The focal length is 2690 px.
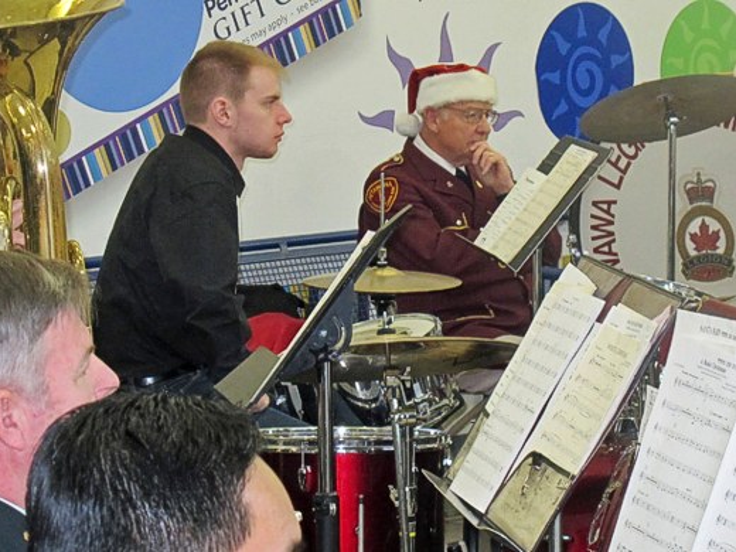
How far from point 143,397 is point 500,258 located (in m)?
3.05

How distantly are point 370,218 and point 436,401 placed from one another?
6.25 ft

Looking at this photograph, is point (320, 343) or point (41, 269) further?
point (320, 343)

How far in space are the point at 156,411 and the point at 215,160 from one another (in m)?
4.68

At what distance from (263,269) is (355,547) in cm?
347

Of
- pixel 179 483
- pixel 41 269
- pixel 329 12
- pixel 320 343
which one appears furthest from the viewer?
pixel 329 12

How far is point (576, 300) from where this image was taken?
173 inches

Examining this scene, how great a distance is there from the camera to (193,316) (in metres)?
6.45

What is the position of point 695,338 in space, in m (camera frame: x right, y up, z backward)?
(0.44, -0.08, -3.63)

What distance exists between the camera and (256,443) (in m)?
2.31

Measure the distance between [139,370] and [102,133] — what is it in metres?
2.33

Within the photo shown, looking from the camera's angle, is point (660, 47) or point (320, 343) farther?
point (660, 47)

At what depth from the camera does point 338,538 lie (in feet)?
18.9

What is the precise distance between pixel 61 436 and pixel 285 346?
208 inches

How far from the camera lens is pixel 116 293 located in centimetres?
689

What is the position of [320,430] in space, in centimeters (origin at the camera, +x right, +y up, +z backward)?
(-10, -31, -545)

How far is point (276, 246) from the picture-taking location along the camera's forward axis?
31.4 feet

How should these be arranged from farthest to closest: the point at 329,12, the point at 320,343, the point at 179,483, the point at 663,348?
1. the point at 329,12
2. the point at 320,343
3. the point at 663,348
4. the point at 179,483

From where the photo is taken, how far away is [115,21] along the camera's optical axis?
899 centimetres

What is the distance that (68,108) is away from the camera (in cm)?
893

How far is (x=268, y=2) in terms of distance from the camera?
9.34m

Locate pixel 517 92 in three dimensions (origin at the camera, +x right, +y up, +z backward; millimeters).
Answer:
(567, 696, -10201)

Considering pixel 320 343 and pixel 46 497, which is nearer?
pixel 46 497
